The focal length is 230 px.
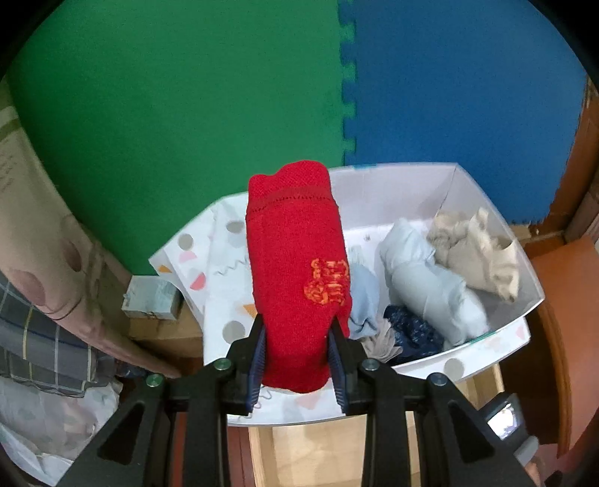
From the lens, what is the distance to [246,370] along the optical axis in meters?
0.070

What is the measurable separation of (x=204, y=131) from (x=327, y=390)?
0.421 meters

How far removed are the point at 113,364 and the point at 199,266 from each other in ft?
1.562

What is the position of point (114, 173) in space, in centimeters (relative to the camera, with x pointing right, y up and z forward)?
(-36.9, 17.2, 33.8)

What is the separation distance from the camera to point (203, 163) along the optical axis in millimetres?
374

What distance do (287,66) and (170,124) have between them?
0.715ft

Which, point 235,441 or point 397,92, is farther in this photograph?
point 235,441

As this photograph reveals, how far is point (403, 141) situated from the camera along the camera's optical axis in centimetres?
37.4

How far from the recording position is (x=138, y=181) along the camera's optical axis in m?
0.368

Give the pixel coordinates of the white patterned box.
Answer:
[498,337]

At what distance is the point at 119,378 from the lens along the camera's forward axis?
586mm

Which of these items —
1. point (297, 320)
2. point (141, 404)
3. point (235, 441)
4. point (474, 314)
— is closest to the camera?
point (141, 404)

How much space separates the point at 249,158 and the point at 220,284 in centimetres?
23.3

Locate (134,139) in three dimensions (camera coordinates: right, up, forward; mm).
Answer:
(-295, 217, 302)

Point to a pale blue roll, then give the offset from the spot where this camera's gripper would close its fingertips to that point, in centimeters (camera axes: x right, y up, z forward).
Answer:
(431, 285), offset (12.8, 0.9, 5.9)

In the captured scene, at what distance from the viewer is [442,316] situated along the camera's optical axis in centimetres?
17.0

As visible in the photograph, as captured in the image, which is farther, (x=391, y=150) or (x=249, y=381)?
(x=391, y=150)

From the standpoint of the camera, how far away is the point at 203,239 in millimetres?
385

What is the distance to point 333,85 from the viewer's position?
0.293 meters
